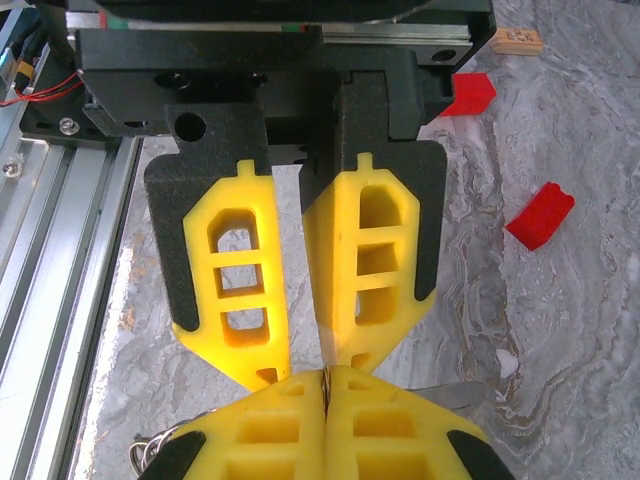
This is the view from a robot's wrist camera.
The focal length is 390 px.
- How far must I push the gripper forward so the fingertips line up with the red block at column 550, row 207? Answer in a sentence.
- Ignoring sideways offset, the red block at column 550, row 207 is ahead of the fingertips along the gripper's axis by 10.0 inches.
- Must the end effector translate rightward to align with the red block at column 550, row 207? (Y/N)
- Y.
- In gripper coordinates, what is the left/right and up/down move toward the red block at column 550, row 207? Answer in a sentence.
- The alignment correction needed for the red block at column 550, row 207 in the gripper frame is 8.0 inches to the right and 1.9 inches down.
